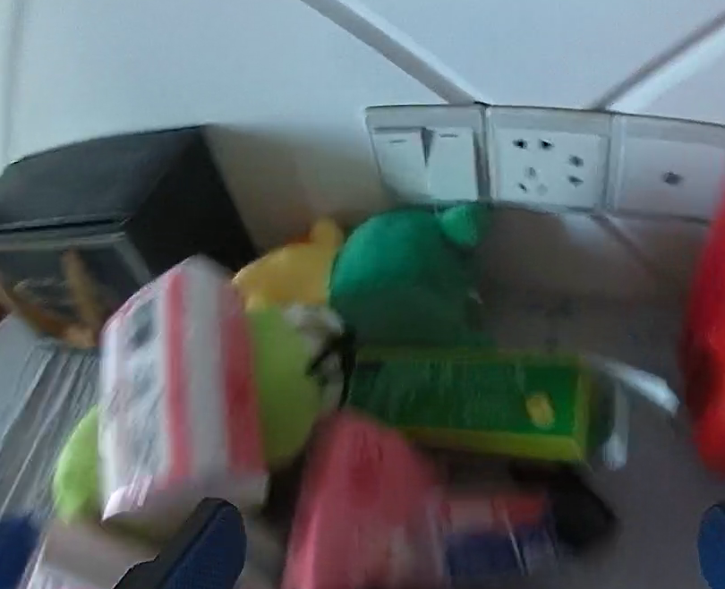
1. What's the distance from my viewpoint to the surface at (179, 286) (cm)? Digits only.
29
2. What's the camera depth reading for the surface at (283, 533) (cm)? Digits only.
30
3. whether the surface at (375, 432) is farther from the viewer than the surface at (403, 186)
no
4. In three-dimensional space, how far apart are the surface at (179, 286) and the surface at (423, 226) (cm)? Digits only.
18
